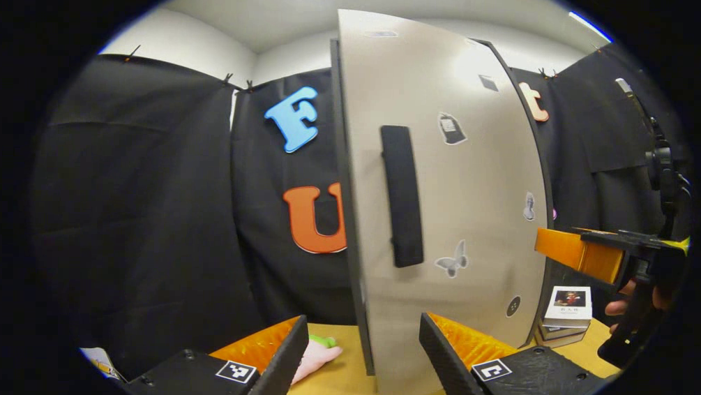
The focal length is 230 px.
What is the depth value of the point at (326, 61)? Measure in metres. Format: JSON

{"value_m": 0.908}

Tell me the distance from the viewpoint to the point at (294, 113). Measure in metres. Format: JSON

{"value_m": 0.891}

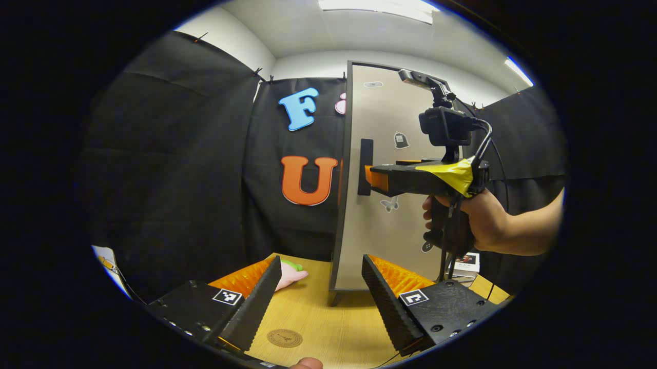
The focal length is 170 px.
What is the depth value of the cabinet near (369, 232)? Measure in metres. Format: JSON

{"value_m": 0.374}

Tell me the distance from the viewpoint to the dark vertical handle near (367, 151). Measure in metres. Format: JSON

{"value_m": 0.349}

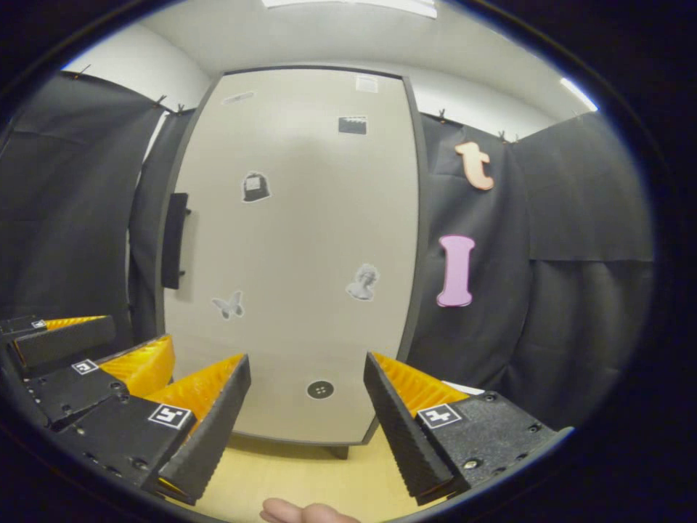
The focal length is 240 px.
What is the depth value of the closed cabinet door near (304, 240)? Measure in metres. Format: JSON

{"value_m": 0.275}

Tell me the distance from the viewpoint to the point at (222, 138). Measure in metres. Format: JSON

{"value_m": 0.259}

